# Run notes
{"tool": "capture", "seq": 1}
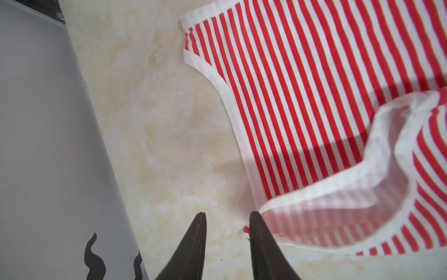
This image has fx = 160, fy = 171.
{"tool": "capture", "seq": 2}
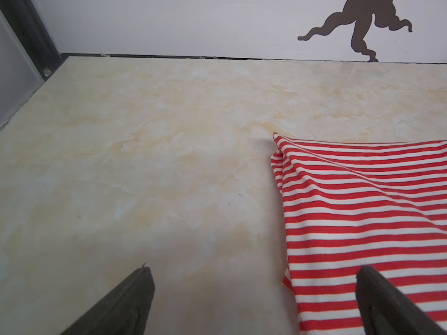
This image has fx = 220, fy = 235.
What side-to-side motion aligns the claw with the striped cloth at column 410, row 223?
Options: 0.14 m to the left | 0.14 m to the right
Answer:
0.14 m to the right
